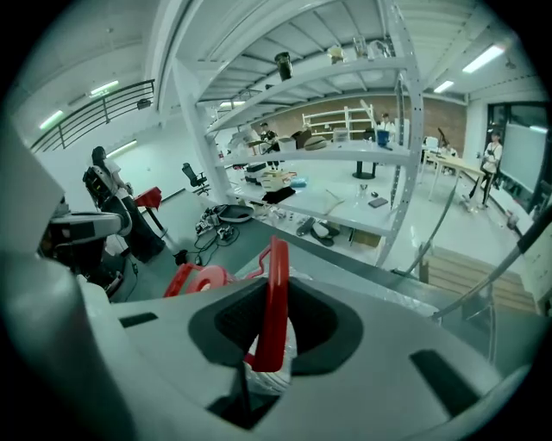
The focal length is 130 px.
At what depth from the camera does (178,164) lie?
3.980m

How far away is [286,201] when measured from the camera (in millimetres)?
1125

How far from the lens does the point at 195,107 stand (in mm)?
1165

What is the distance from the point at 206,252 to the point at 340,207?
134.2 cm

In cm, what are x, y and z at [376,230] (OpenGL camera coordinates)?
(59.2, -8.6, -66.2)

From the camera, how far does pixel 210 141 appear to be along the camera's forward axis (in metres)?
1.460

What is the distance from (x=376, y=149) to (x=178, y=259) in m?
1.847

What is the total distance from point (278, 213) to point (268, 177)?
47.4cm

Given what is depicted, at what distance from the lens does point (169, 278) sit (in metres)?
1.026

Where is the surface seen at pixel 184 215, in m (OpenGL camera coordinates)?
(-1.850, 0.006, -2.262)

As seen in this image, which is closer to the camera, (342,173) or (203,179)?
(342,173)

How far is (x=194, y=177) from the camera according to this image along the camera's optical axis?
3.808 metres

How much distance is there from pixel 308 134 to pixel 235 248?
1176mm

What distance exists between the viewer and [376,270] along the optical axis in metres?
0.720

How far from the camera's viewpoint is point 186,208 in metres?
2.598

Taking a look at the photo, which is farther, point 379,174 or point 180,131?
point 180,131

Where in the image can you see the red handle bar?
(274, 297)

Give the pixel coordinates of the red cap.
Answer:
(205, 278)

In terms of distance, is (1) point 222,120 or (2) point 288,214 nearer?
(1) point 222,120
